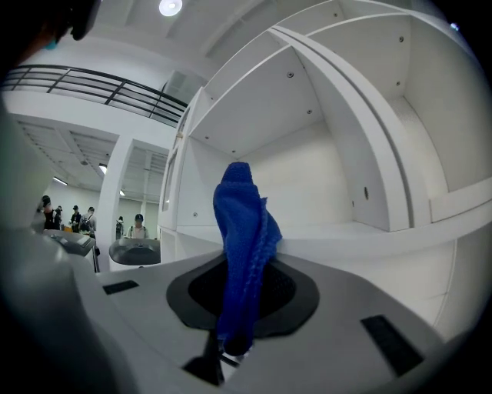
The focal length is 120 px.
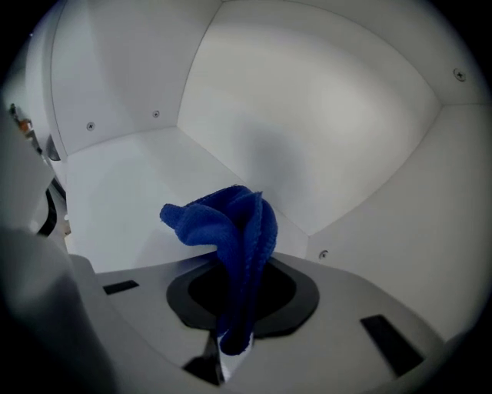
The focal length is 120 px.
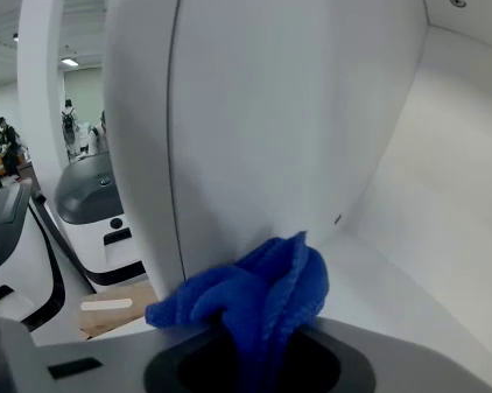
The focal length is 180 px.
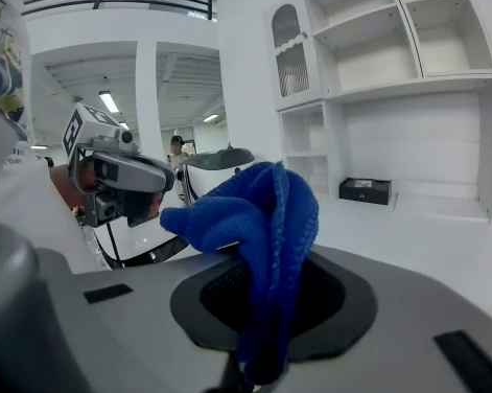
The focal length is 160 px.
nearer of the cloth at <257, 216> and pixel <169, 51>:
the cloth at <257, 216>
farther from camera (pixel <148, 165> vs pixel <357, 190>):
pixel <357, 190>
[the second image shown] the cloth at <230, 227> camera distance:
8.1 centimeters
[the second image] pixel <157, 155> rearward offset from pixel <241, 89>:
2.8 centimeters
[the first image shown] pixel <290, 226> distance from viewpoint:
32.7 centimeters
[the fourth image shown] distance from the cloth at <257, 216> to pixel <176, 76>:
300.5 centimeters
